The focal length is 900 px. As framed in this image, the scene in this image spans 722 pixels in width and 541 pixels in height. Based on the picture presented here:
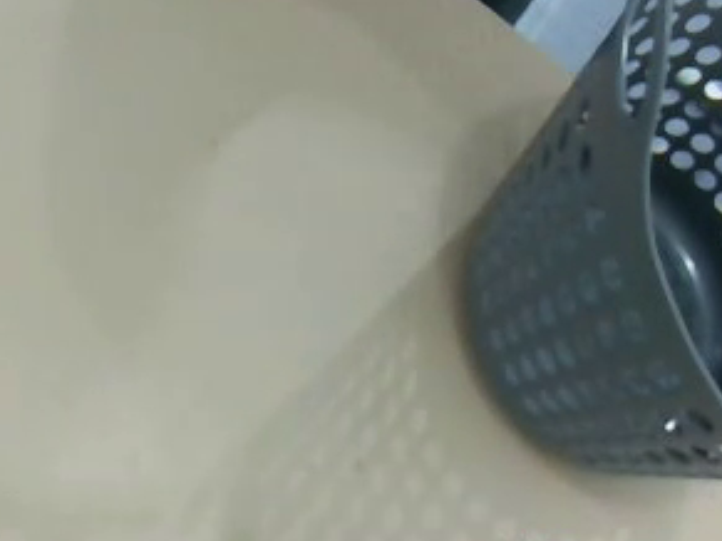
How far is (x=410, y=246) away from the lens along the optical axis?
1.687 feet

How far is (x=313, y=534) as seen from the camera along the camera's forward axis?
17.65 inches

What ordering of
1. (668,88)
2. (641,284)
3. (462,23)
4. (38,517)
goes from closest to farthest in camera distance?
(641,284) < (38,517) < (668,88) < (462,23)

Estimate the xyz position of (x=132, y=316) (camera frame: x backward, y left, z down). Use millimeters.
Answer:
(-451, 117, 23)

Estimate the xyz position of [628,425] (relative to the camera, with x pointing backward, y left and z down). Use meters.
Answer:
(-0.387, -0.121, 0.068)

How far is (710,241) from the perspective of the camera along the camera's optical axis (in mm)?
570

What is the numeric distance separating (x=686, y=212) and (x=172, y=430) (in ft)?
1.173

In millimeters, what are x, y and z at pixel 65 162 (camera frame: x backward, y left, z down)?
(-463, 158, -59)

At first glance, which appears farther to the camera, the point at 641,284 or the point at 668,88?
the point at 668,88

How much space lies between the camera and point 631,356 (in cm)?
34.9

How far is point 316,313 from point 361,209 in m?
0.068

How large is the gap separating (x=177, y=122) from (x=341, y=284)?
128 millimetres

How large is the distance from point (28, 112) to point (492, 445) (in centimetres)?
31.7

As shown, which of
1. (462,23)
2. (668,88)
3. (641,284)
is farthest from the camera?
(462,23)

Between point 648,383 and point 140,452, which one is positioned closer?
point 648,383

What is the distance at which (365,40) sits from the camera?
1.796ft

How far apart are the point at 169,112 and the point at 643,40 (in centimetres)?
26.4

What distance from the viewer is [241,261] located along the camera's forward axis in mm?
479

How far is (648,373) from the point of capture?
1.133 feet

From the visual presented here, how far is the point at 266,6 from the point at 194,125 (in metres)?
0.096

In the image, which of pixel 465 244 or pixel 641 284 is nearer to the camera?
pixel 641 284

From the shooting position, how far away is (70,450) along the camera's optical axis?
42.1 cm

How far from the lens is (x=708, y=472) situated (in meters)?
0.384
